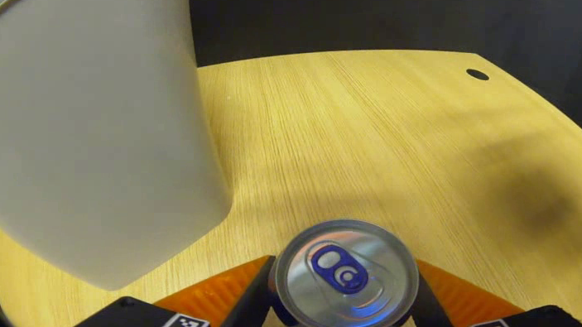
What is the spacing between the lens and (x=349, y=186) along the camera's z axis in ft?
0.891

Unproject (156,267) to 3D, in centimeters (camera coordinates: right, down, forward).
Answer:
(-14.0, 11.6, 22.4)

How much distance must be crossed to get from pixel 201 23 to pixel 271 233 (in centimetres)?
40.1

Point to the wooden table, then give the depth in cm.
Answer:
(389,137), 32.5 cm

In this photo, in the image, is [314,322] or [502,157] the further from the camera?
[502,157]

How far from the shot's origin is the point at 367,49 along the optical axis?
0.509 metres

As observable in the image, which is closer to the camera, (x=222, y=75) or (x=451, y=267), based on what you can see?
(x=451, y=267)

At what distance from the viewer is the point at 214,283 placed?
11.5 cm

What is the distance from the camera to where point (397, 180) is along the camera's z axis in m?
0.272

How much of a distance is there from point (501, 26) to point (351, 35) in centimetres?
44.9

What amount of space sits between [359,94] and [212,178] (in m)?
0.285

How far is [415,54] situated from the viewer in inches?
19.94

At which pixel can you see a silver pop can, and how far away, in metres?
(345,281), 0.105 metres

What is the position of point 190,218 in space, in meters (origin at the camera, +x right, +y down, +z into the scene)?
(-0.092, 0.056, 0.224)

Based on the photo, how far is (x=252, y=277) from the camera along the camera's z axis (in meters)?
0.124

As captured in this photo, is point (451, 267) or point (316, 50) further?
point (316, 50)

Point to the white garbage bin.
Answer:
(84, 127)

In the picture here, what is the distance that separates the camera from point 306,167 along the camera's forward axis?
295mm

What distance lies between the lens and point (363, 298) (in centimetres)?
10.0

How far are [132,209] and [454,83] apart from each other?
545mm
